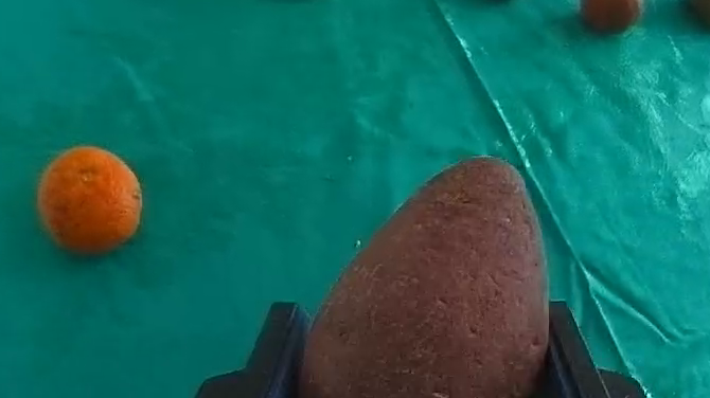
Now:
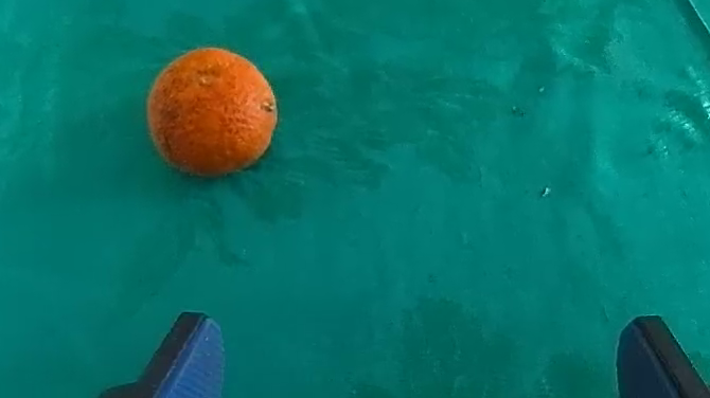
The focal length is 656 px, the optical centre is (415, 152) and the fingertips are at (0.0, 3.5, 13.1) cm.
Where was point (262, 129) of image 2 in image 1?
[133, 214]
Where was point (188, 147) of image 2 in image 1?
[79, 235]
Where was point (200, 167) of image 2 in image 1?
[90, 249]
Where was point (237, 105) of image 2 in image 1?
[115, 198]
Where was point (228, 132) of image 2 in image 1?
[110, 221]
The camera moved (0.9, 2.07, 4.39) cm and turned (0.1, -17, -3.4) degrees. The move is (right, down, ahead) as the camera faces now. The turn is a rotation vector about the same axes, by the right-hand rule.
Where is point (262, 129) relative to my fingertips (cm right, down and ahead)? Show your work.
In image 1: (133, 214)
Lens distortion: too large to triangulate
Estimated depth ≈ 15.5 cm
Right of the camera = (x - centre x) * depth / focal length = (262 - 415) * 15.5 / 656 = -3.6 cm
Down from the camera = (y - centre y) * depth / focal length = (129 - 152) * 15.5 / 656 = -0.5 cm
From the fingertips = (right, down, depth) - fingertips = (-3.6, -0.5, 15.5) - (0.0, 3.5, 13.1) = (-3.6, -4.0, 2.4) cm
Would closing now pinch that exact spot? no
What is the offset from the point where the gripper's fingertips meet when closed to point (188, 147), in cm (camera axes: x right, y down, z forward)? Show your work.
In image 1: (79, 235)
Lens distortion: too large to triangulate
Estimated depth ≈ 14.8 cm
Right of the camera ≈ -5.4 cm
Down from the camera ≈ -0.1 cm
From the fingertips = (right, down, depth) - fingertips = (-5.4, -0.1, 14.8) - (0.0, 3.5, 13.1) = (-5.4, -3.6, 1.7) cm
Would closing now pinch that exact spot? no
